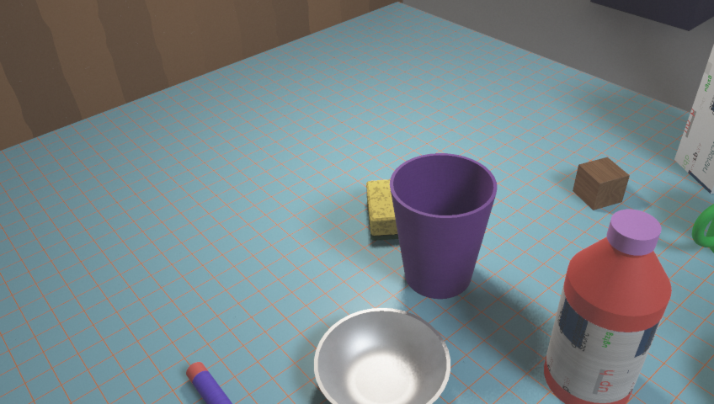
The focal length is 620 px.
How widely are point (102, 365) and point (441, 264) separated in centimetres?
30.0

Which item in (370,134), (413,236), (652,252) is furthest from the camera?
(370,134)

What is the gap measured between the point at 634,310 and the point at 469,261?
16.3 cm

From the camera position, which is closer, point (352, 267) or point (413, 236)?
point (413, 236)

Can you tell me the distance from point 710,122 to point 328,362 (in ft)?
1.546

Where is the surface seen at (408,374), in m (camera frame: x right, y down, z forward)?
(0.042, 0.139, 0.497)

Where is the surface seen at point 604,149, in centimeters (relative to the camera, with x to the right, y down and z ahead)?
(29.5, -6.3, 73.6)

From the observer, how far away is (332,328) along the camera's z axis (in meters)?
0.504

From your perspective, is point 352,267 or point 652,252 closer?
point 652,252

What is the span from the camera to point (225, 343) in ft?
1.752

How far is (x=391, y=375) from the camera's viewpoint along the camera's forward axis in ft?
1.629

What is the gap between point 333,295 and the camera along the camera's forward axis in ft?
1.879

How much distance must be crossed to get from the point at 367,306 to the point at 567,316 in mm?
188

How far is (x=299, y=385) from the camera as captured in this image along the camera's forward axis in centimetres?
49.8

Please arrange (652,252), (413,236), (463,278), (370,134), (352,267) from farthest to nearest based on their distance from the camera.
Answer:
(370,134) > (352,267) > (463,278) > (413,236) > (652,252)

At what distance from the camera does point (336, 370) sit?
1.624ft

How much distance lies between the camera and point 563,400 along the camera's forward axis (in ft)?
1.555

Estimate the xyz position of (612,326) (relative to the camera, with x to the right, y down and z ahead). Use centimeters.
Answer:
(16.8, 8.2, 40.5)

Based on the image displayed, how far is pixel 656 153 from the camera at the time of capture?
0.725 metres

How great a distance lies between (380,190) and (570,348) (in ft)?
0.878

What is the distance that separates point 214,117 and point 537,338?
0.519 metres

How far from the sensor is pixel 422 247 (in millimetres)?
517

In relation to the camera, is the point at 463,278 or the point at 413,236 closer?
the point at 413,236
